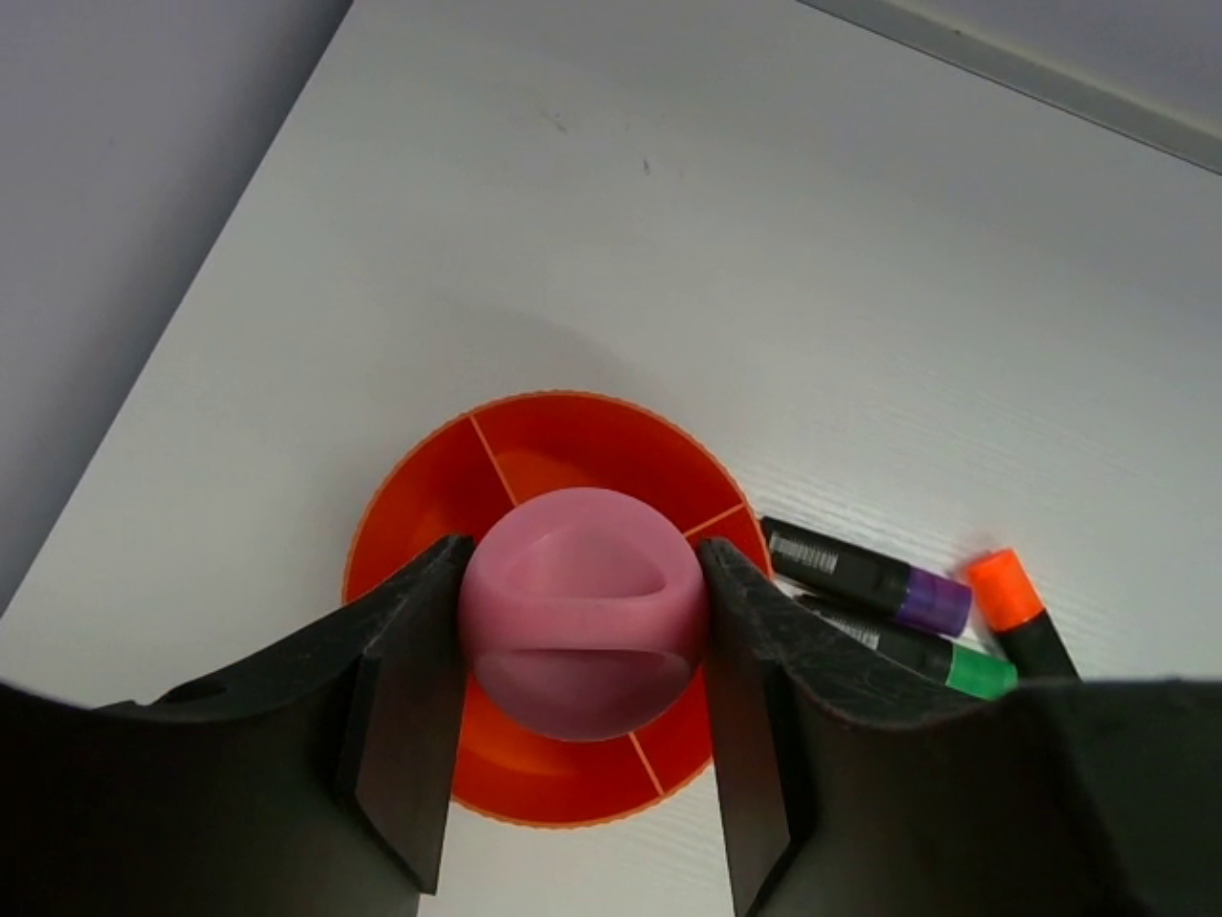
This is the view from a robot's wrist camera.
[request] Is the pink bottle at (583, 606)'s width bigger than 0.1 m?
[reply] No
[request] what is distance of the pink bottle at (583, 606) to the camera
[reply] 0.117 m
